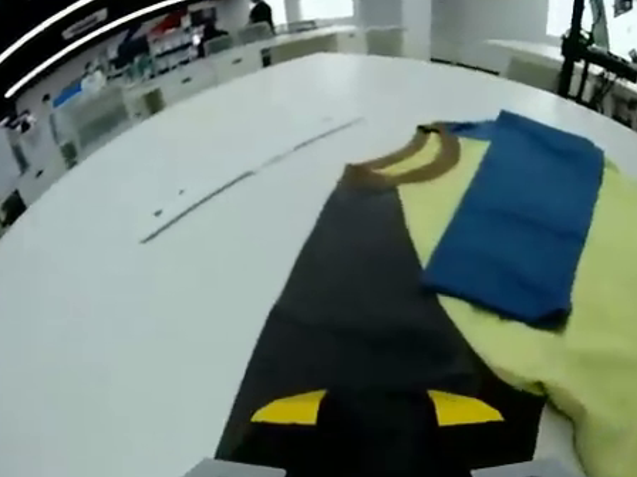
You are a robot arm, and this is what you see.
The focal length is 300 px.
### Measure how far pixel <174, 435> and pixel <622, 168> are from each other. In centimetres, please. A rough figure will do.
51 centimetres

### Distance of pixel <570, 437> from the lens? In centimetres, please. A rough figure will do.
8 centimetres

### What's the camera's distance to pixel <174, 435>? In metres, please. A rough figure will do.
0.12 metres

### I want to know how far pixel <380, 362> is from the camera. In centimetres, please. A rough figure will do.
13 centimetres

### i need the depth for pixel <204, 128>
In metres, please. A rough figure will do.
0.44 metres

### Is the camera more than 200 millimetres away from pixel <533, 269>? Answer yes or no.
no

